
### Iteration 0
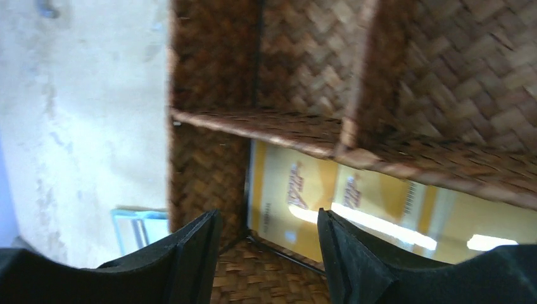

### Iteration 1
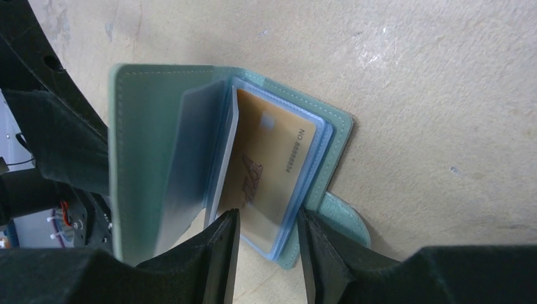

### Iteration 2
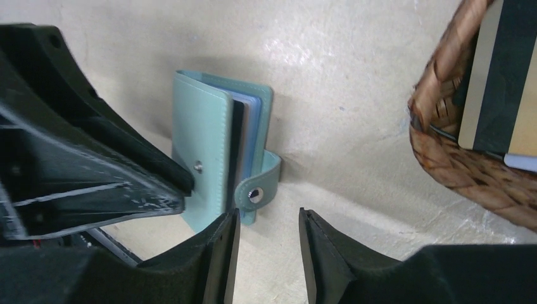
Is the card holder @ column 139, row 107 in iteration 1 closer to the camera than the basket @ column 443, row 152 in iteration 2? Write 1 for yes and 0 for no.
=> 0
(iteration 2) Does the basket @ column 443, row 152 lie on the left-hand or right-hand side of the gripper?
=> right
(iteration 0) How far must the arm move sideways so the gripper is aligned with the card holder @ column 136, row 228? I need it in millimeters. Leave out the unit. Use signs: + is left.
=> 161
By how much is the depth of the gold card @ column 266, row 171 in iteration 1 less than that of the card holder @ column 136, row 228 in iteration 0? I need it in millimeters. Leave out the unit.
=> 168
